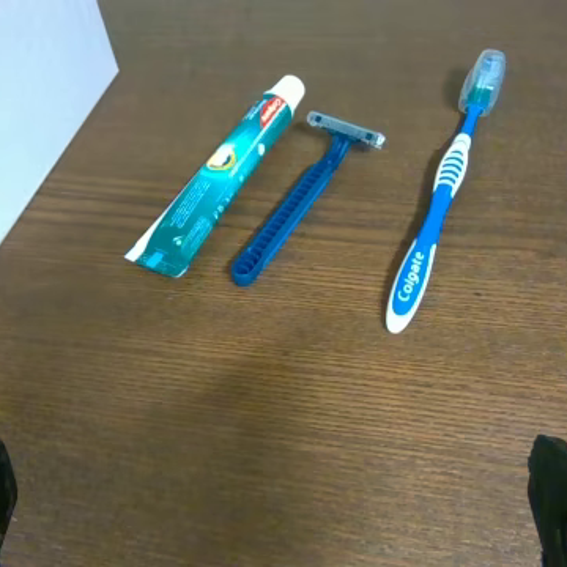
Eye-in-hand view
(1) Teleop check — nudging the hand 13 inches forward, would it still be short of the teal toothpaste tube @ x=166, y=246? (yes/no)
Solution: no
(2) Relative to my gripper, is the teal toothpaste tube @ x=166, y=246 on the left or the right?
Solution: left
